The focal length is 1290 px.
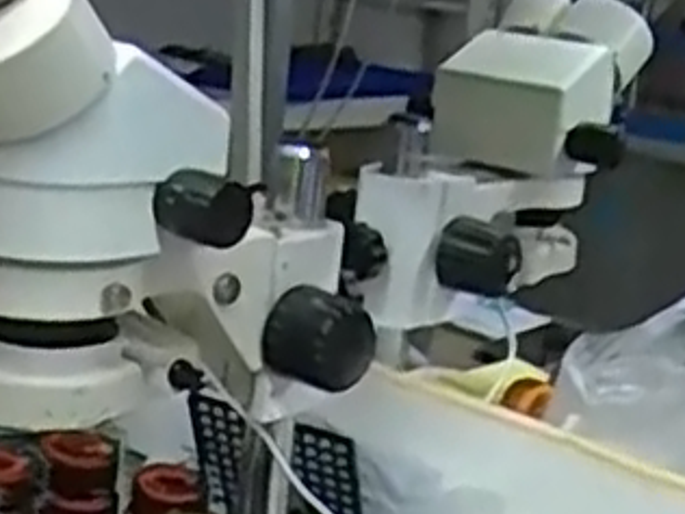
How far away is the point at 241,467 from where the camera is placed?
0.779m

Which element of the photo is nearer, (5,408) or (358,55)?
(5,408)

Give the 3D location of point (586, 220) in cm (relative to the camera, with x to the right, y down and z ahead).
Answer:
(49.8, -7.5, 262.4)

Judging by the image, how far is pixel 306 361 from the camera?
2.196 feet

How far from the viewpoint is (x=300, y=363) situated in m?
0.671

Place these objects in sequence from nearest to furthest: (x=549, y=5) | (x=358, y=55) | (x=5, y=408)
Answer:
(x=5, y=408)
(x=549, y=5)
(x=358, y=55)

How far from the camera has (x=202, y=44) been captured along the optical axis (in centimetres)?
220.3

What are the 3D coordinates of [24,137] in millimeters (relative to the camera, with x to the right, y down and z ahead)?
(-134, -50, 542)

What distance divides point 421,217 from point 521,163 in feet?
0.436

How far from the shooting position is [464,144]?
0.986m

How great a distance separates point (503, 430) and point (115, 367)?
26.8cm

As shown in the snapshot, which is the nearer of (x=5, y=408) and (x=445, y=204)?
(x=5, y=408)

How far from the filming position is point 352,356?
0.681 metres

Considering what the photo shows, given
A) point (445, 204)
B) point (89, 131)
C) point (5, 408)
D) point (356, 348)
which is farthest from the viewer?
point (445, 204)

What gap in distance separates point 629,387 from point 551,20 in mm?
335

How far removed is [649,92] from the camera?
2556 mm

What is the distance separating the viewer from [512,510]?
761mm

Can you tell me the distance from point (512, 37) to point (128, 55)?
0.494 m

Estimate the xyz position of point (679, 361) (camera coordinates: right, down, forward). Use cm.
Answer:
(20.8, 6.4, 79.7)

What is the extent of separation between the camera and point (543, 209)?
3.156 feet

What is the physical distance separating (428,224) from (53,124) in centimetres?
36.9

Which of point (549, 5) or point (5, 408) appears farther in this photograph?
point (549, 5)

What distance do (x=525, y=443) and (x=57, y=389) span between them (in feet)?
0.992
